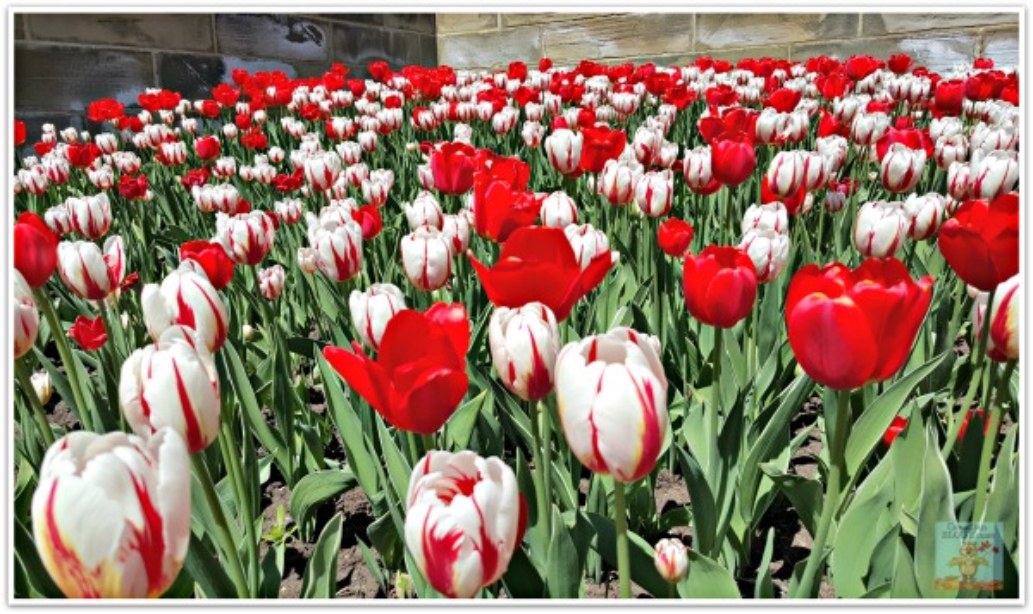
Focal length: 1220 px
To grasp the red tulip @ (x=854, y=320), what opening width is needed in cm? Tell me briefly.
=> About 7.4 cm, judging by the image.
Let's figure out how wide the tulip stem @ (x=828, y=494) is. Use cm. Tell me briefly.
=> roughly 0.7 cm
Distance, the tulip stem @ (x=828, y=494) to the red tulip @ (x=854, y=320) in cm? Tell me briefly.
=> ~11.0 cm
